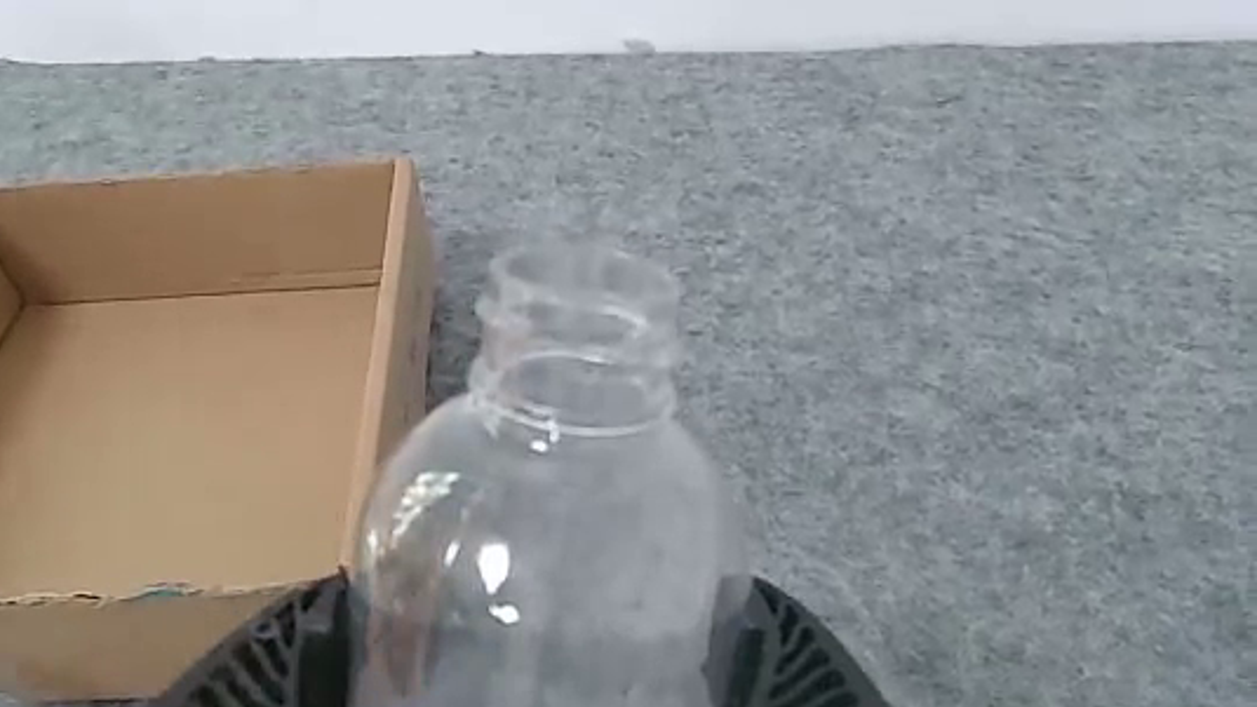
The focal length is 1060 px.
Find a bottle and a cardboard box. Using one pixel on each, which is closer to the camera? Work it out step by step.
Bottle: pixel (543, 548), depth ≈ 11.3 cm
Cardboard box: pixel (99, 414), depth ≈ 33.1 cm
Depths: 11.3 < 33.1
Answer: bottle
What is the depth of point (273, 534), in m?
0.294
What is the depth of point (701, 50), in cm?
44.5
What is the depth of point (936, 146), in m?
0.384
